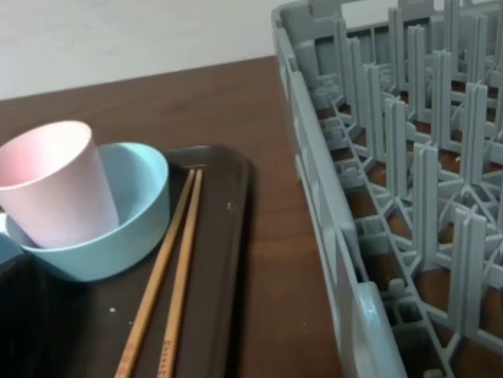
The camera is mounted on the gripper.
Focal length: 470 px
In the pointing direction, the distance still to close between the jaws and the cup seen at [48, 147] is 22.5 centimeters.
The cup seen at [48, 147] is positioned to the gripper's left.
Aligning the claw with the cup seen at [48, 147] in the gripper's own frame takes 15.9 centimeters to the left and 8.5 centimeters down.
